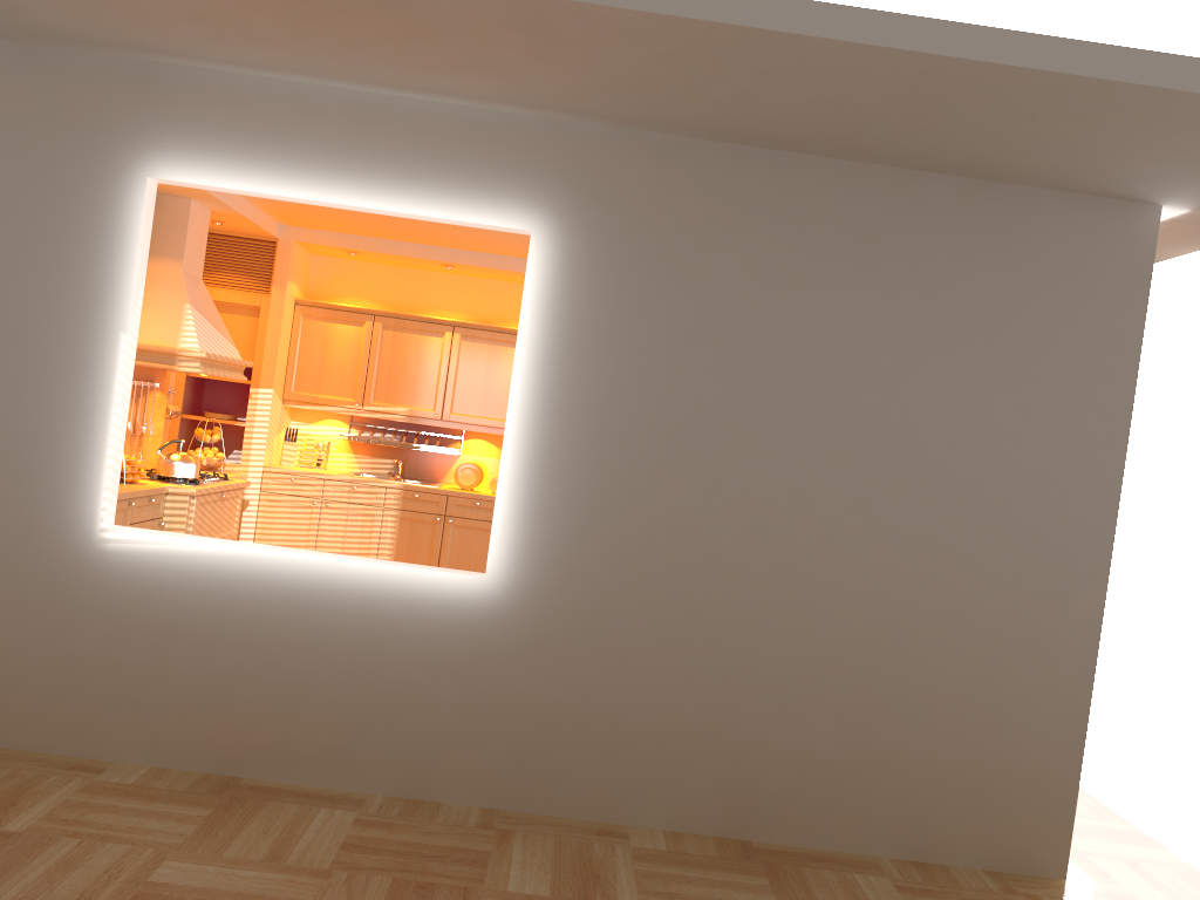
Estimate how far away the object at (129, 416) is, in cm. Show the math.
Edge pixels: (133, 382), (128, 433)
Physical size ≈ 31.5 cm
Apparent size = √((133 - 128)² + (433 - 382)²) = 51 px
Focal length ≈ 1040 px
Distance = focal length · physical size / apparent size = 1040 · 31.5 / 51 = 642.4 cm
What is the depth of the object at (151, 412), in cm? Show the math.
Edge pixels: (154, 383), (148, 434)
Physical size ≈ 32.9 cm
Apparent size = √((154 - 148)² + (434 - 383)²) = 51 px
Distance = focal length · physical size / apparent size = 1040 · 32.9 / 51 = 670.9 cm
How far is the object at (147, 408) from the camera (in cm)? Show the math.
Edge pixels: (150, 385), (142, 434)
Physical size ≈ 31.6 cm
Apparent size = √((150 - 142)² + (434 - 385)²) = 50 px
Distance = focal length · physical size / apparent size = 1040 · 31.6 / 50 = 657.3 cm
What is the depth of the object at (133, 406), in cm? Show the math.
Edge pixels: (133, 382), (131, 430)
Physical size ≈ 29.6 cm
Apparent size = √((133 - 131)² + (430 - 382)²) = 48 px
Distance = focal length · physical size / apparent size = 1040 · 29.6 / 48 = 641.3 cm
